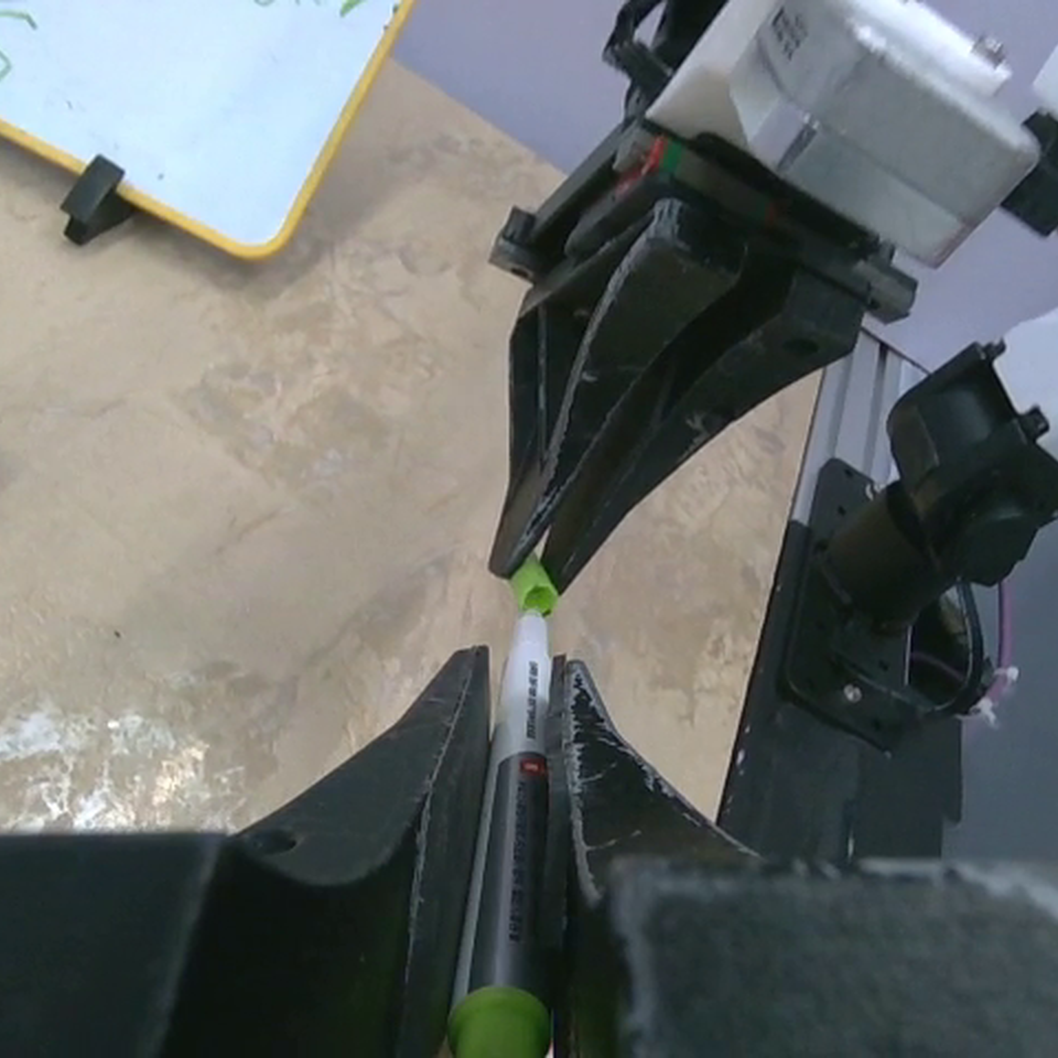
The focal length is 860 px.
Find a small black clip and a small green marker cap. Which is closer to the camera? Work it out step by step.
Small black clip: at (95, 208), depth ~ 38.4 cm
Small green marker cap: at (532, 583), depth ~ 24.3 cm
Depths: 24.3 < 38.4
Closer: small green marker cap
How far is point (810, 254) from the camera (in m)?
0.188
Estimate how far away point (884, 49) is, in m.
0.123
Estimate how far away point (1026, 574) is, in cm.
58.7
